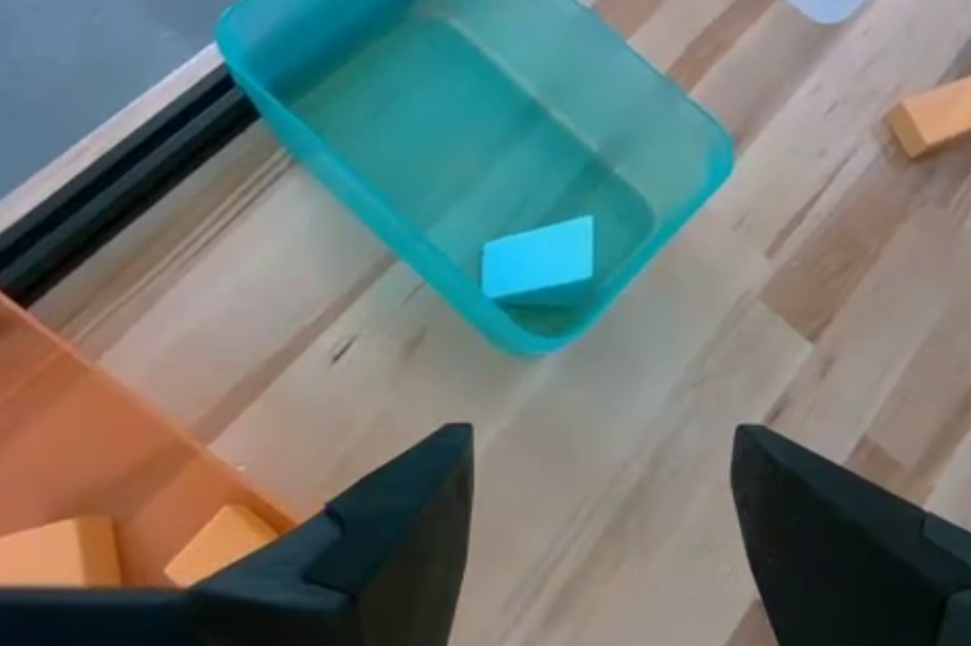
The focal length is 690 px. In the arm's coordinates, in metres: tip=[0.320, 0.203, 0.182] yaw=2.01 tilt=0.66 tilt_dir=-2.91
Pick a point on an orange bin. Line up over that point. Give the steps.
Orange bin: at (1, 440)
Where the gripper would land: (506, 516)
Gap right in the picture ≈ -0.201 m
Gap up in the picture ≈ 0.028 m
Picture right, in the arm's axes = (cos(yaw), sin(yaw)) = (cos(2.01), sin(2.01)) = (-0.425, 0.905)
Picture up, in the arm's axes = (-sin(yaw), cos(yaw)) = (-0.905, -0.425)
Move = gap right · picture right + gap up · picture up = -0.201 · (-0.425, 0.905) + 0.028 · (-0.905, -0.425) = (0.060, -0.194) m
Goal = tip + move = (0.320, 0.203) + (0.060, -0.194) = (0.380, 0.009) m
Distance to move = √(0.060² + (-0.194)²) = 0.203 m
Already lined up (within 0.02 m)? 0.203 ≥ 0.02, so no
